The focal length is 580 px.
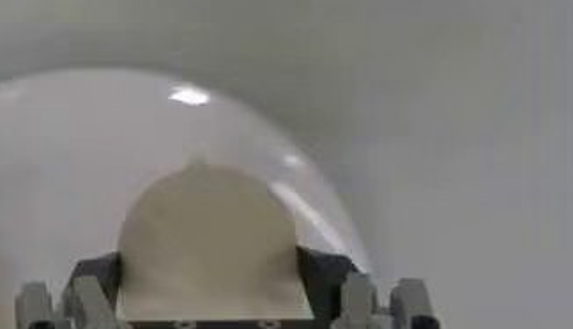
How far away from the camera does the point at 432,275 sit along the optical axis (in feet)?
1.293

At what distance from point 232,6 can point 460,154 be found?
0.584ft

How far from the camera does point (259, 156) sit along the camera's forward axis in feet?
1.049

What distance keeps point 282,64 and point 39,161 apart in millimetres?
150

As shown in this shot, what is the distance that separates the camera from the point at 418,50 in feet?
1.260

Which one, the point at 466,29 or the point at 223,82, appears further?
the point at 466,29

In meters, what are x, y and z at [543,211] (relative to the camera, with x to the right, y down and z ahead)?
(0.171, 0.031, 0.430)

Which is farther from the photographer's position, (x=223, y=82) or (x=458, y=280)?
(x=458, y=280)

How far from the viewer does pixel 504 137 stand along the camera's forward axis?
41.4 centimetres

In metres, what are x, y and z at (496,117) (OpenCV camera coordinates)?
(0.135, -0.032, 0.410)

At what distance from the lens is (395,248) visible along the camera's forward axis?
15.03 inches

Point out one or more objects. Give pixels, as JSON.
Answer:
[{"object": "held bun", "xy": [209, 244]}]

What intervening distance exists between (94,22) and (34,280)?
0.459 ft

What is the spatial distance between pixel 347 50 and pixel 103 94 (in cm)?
15.6

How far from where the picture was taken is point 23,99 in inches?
10.35

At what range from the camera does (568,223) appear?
1.440 feet

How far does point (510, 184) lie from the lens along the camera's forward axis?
41.7 centimetres
